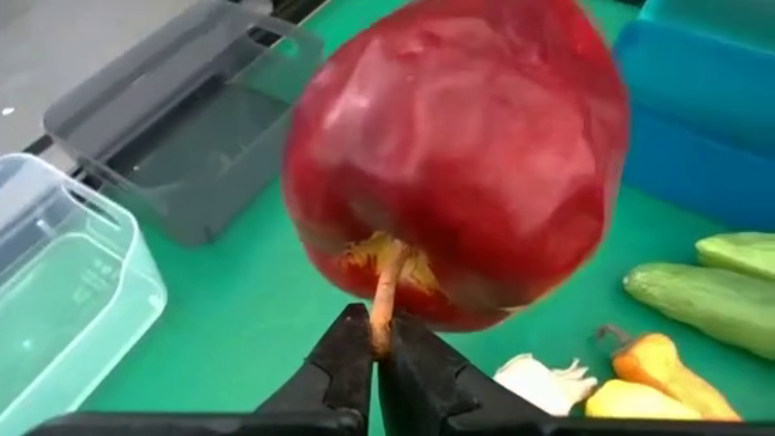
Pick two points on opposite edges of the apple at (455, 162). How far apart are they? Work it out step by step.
Physical span: about 7.0 cm
Opposite edges: (286, 162), (622, 162)
Span in the image = 622 - 286 = 336 px
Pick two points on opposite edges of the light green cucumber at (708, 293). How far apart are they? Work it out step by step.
Physical span: about 4.0 cm
Opposite edges: (696, 327), (718, 269)
Span in the image = sqrt((718 - 696)^2 + (327 - 269)^2) = 62 px
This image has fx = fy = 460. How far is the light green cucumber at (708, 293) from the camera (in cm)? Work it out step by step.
Distance from the camera = focal length * physical span / span in the image = 460 * 4.0 / 62 = 29.7 cm
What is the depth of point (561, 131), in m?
0.084
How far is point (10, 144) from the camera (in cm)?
163.6
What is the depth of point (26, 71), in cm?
186.0
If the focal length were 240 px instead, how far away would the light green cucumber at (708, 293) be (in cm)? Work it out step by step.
Distance from the camera = focal length * physical span / span in the image = 240 * 4.0 / 62 = 15.5 cm
